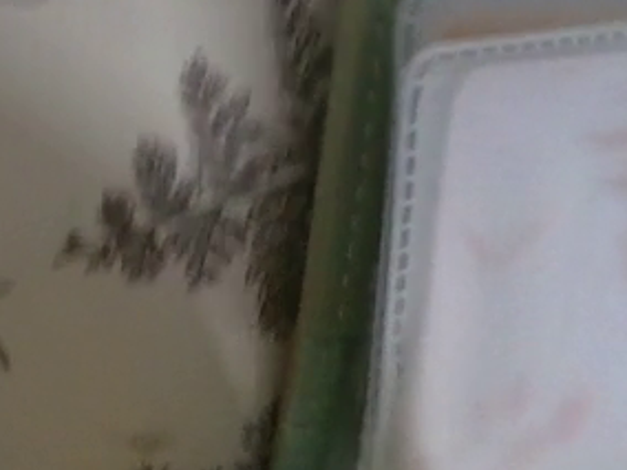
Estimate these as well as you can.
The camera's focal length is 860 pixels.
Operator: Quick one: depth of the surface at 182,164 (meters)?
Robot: about 0.080 meters
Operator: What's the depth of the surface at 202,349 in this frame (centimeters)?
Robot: about 8.7 centimeters
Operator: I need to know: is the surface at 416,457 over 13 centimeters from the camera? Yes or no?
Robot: no
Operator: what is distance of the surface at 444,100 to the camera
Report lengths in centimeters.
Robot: about 7.0 centimeters
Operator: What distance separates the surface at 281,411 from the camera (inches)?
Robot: about 3.6 inches
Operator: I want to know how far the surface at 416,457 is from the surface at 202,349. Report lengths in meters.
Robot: about 0.023 meters
